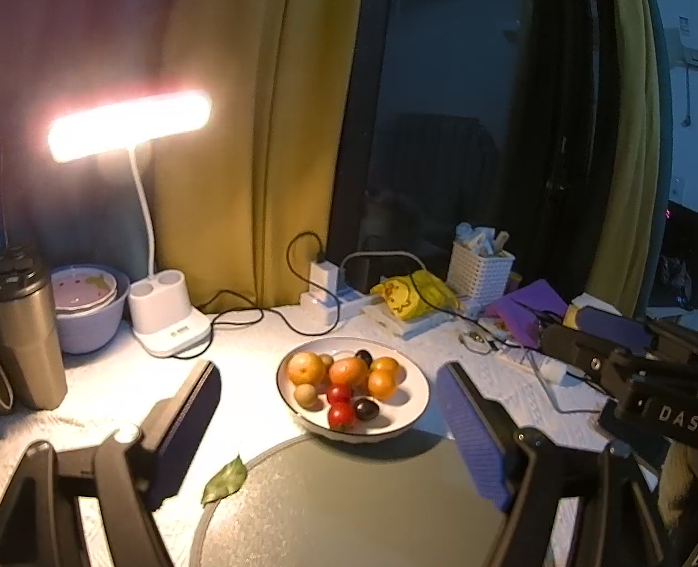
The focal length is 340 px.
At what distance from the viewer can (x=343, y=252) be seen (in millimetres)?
644

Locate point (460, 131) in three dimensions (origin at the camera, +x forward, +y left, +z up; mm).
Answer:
(739, -277, 369)

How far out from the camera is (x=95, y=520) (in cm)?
16.8

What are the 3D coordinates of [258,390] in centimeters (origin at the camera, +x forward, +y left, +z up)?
(38.0, 10.7, -12.8)

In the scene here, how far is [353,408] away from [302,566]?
0.173 meters

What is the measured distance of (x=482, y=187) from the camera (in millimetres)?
892

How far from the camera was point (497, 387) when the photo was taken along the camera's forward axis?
1.424 feet

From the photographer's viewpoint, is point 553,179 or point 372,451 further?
point 553,179

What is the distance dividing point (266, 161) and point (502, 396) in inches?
18.23

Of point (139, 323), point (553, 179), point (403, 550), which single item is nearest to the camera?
point (403, 550)

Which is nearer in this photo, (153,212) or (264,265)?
(153,212)

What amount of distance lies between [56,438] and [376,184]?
66.1cm

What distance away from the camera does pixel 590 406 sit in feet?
1.288

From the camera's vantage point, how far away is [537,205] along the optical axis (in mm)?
1071

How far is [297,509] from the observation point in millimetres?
242

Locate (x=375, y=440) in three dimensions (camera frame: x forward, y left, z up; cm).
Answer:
(30.8, -2.8, -15.4)

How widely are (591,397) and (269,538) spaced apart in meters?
0.489

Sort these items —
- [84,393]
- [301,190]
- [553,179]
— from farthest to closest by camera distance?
[553,179] → [301,190] → [84,393]

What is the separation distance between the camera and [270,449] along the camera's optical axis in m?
0.300

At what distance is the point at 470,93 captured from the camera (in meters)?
0.706

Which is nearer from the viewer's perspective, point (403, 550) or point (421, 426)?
point (403, 550)

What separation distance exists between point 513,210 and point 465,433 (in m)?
1.148

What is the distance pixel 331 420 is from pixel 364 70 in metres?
0.544
